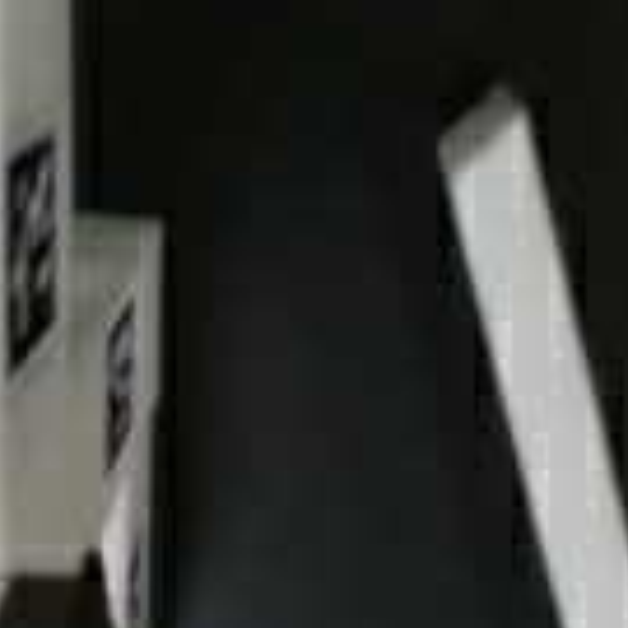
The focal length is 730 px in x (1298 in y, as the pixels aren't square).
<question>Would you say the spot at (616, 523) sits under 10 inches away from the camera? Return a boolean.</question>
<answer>True</answer>
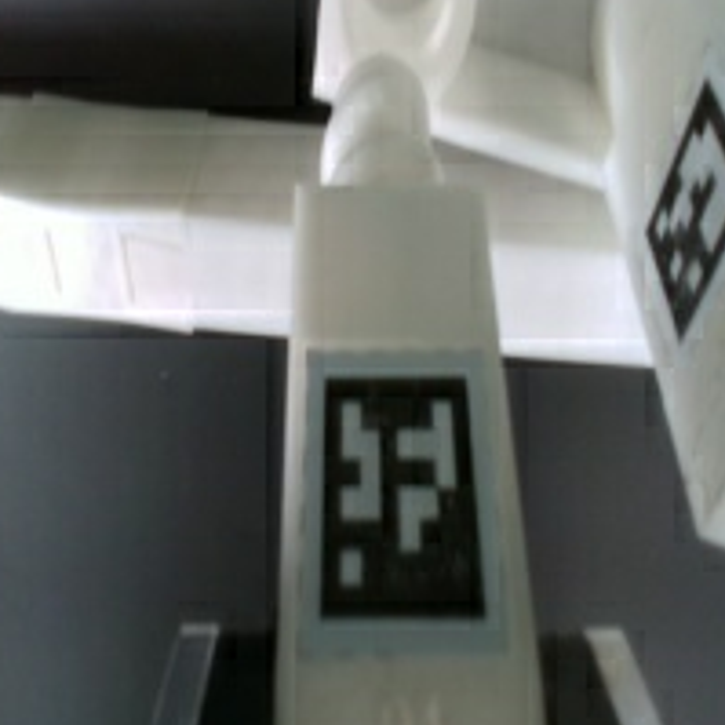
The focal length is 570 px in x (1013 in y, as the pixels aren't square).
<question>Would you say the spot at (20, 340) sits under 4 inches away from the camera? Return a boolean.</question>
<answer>False</answer>
